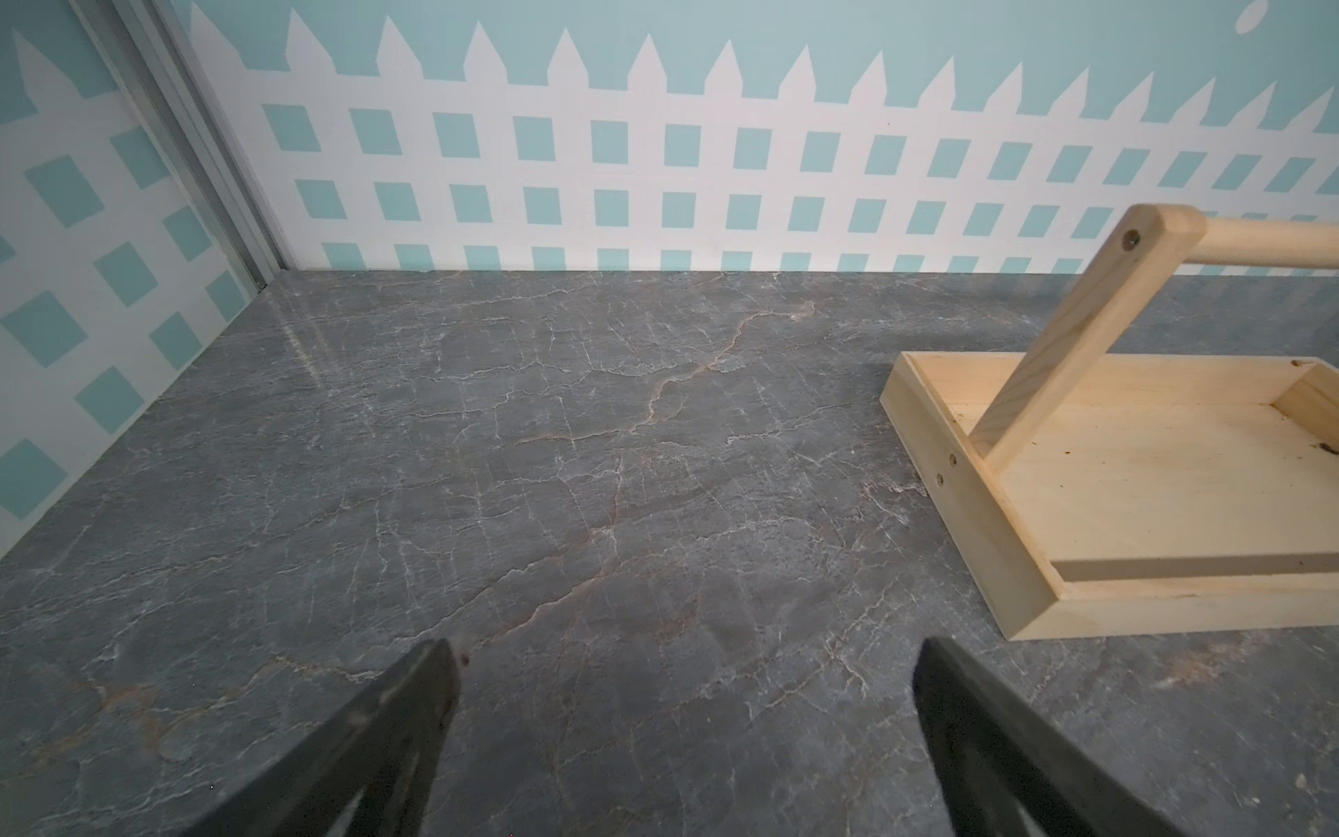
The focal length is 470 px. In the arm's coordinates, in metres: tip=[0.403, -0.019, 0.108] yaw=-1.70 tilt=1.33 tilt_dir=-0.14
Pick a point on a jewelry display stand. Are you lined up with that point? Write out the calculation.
Jewelry display stand: pixel (1196, 608)
Spot straight below the gripper: (662, 798)
Offset right in the image ≈ 0.223 m
Offset up in the image ≈ 0.056 m
Image right, in the arm's axes = (cos(yaw), sin(yaw)) = (cos(-1.70), sin(-1.70)) = (-0.129, -0.992)
Image up, in the arm's axes = (-sin(yaw), cos(yaw)) = (0.992, -0.129)
Move = offset right × image right + offset up × image up = 0.223 × (-0.129, -0.992) + 0.056 × (0.992, -0.129) = (0.027, -0.228) m
Goal = tip + move = (0.403, -0.019) + (0.027, -0.228) = (0.430, -0.247) m
Length of the move = √(0.027² + (-0.228)²) = 0.230 m
Lined up (within 0.02 m)? 0.230 ≥ 0.02, so no
